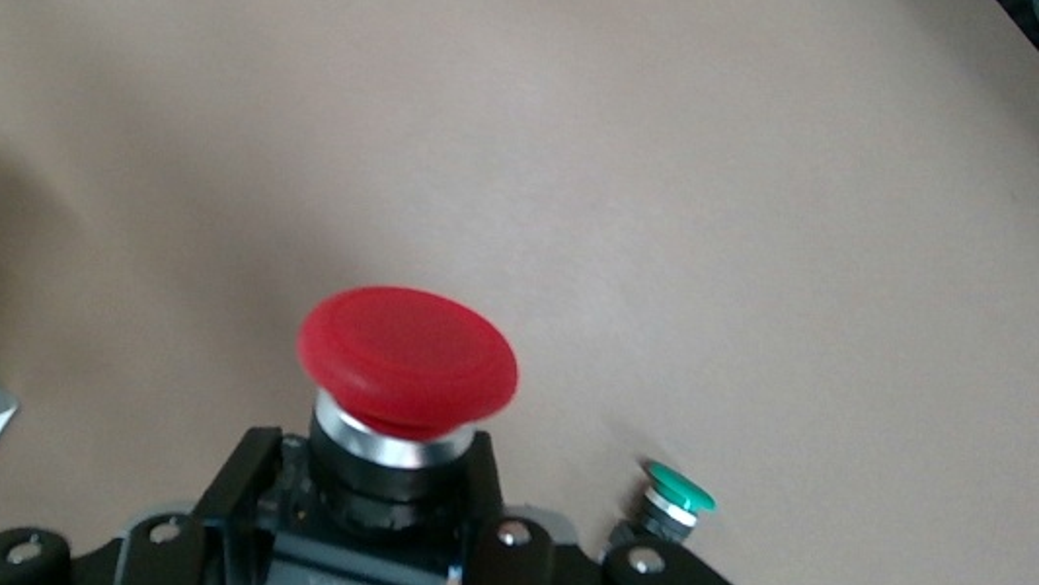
Operator: Would a rightward swipe starting at the green-capped button near 673,486, as seen by the camera, head toward the red button near 418,365?
Robot: no
Operator: Which side of the red button near 418,365 is the midpoint between the green-capped button near 673,486 and the red button near 418,365, right or left?
Robot: right
